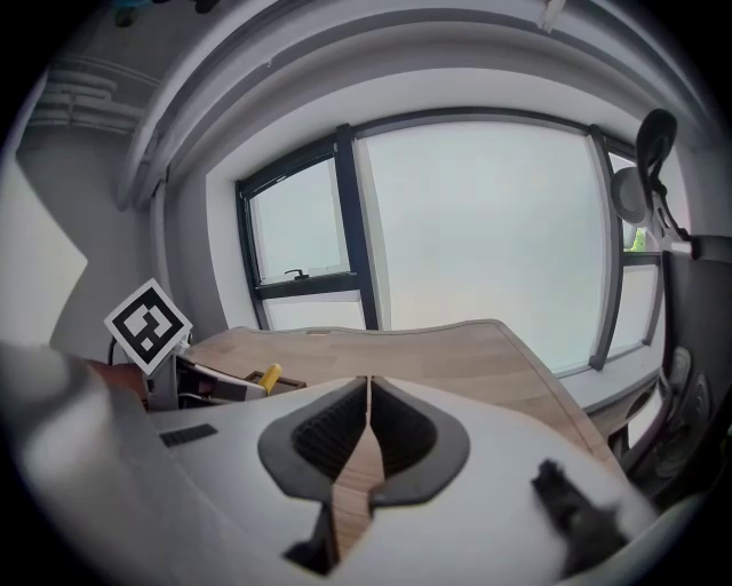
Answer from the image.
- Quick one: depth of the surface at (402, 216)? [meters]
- About 0.888 meters.
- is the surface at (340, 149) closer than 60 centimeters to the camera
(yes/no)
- No
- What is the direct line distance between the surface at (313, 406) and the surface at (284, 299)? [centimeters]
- About 128.4 centimeters.
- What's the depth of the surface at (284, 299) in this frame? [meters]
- It's 1.208 meters away.
